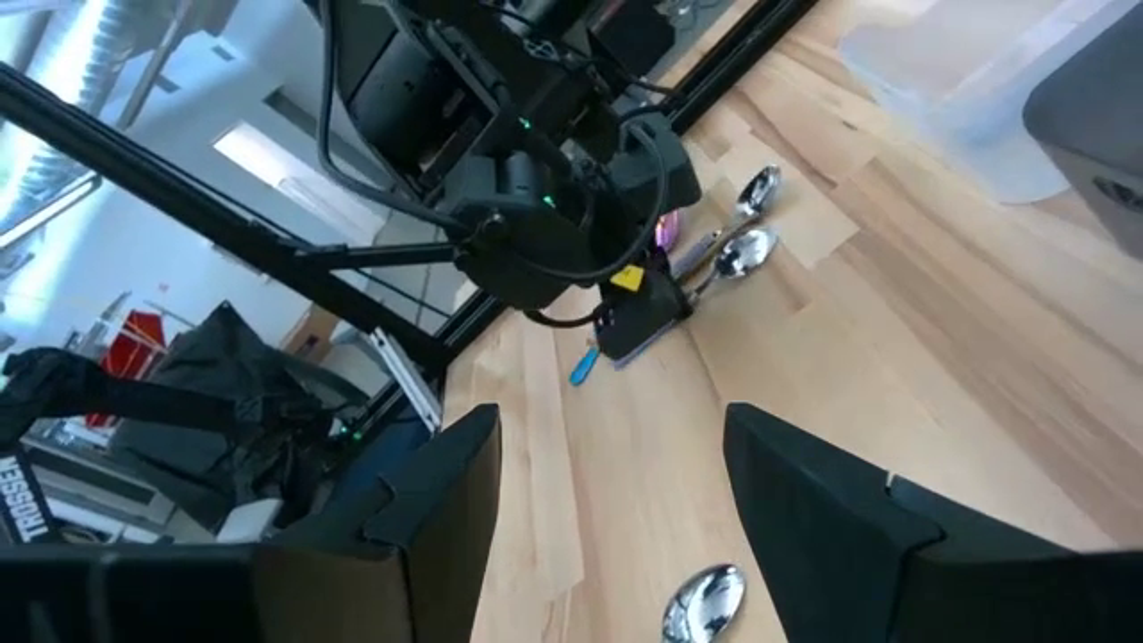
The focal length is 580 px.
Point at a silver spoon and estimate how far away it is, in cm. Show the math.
Pixel: (704, 604)
Endpoints: (668, 603), (740, 603)
Apparent span = 740 - 668 = 72 px
Physical span ≈ 4.0 cm
Depth = focal length * physical span / apparent span = 580 * 4.0 / 72 = 32.2 cm
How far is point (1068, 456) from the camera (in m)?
0.23
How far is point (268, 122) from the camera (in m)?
4.86
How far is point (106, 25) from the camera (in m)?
3.93
